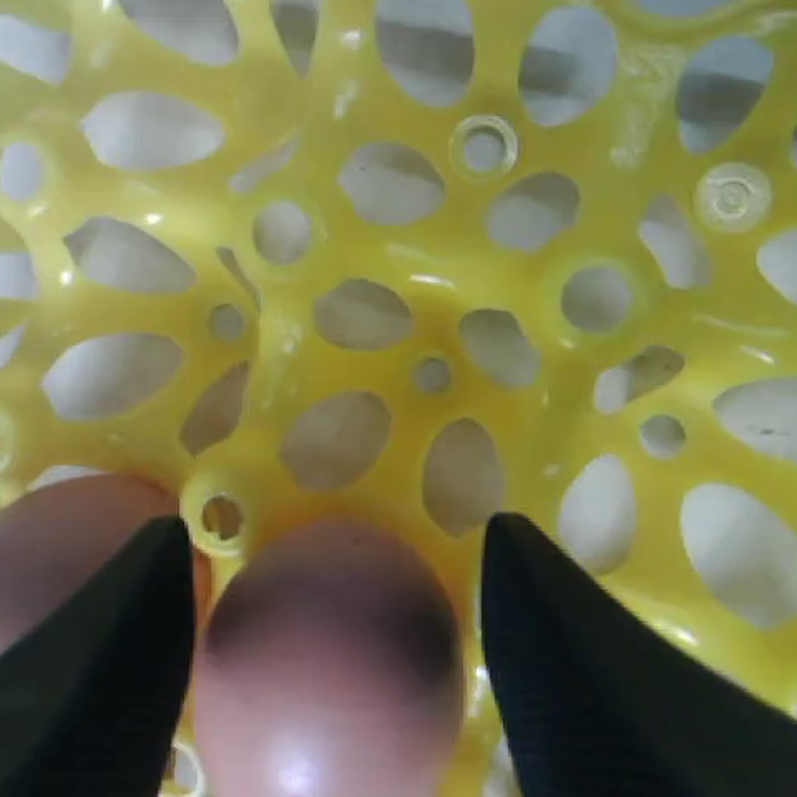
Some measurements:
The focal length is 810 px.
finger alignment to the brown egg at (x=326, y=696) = left 0.2 centimeters, then down 0.6 centimeters
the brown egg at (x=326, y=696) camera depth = 10.6 centimeters
